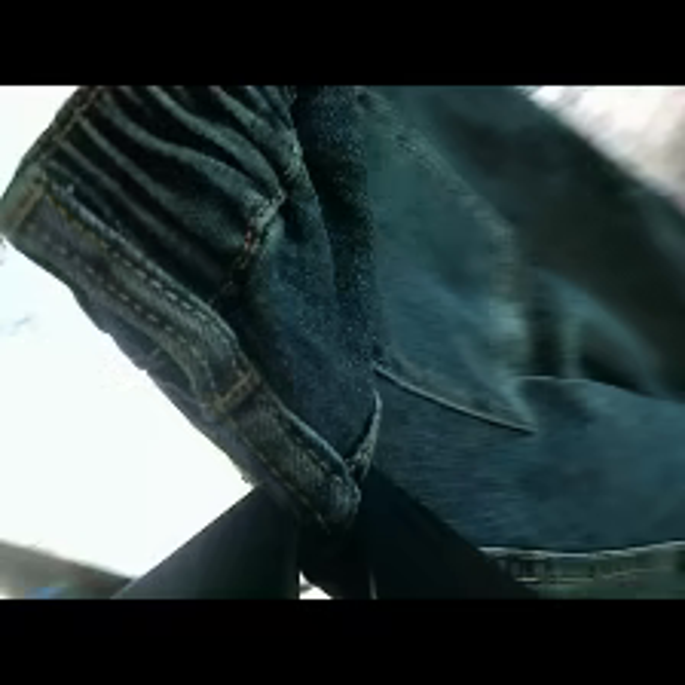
Looking at this photo, what's the depth of the spot at (108,506)?
The spot at (108,506) has a depth from the camera of 36.0 cm.

Please report the distance between the lens and the spot at (139,463).
The spot at (139,463) lies at roughly 36.0 cm from the camera.

I'd like the distance from the camera to the spot at (29,451).
The distance between the lens and the spot at (29,451) is 34.6 cm.

What distance separates the spot at (29,451) from the spot at (25,429)?
A straight line from the spot at (29,451) to the spot at (25,429) would be 1.1 cm long.

Compute the depth of the spot at (25,429) in camera coordinates.
Measured from the camera, the spot at (25,429) is 34.4 cm away.

